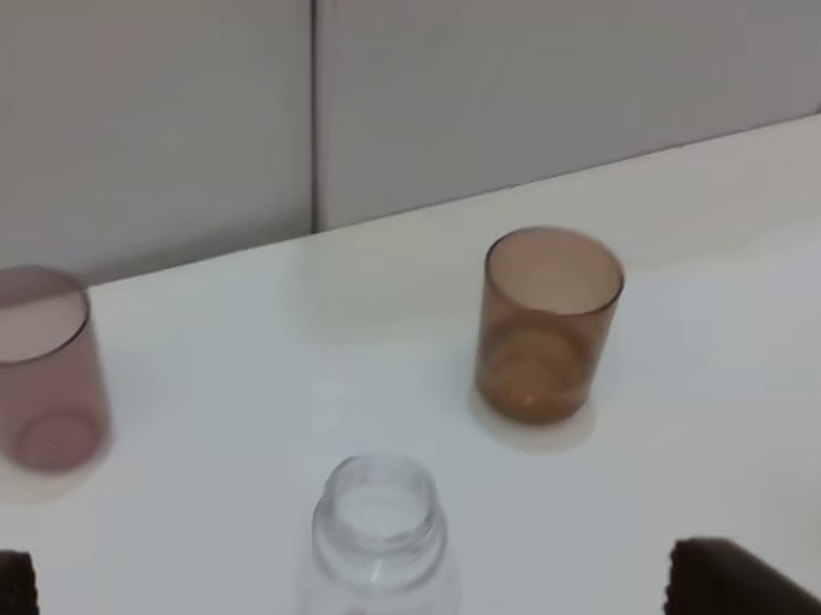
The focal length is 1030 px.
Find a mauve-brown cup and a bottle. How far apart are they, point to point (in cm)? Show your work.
Mauve-brown cup: pixel (26, 367), depth ~ 46.9 cm
Bottle: pixel (377, 585), depth ~ 47.3 cm
Offset in the image plane ~ 18.7 cm
Depth offset = 47.3 - 46.9 = 0.4 cm
Distance = sqrt(offset in the image plane**2 + depth offset**2) = sqrt(18.7**2 + 0.4**2) = 18.7 cm
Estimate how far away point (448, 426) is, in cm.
54.5
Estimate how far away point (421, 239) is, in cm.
66.3
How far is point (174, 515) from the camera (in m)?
0.51
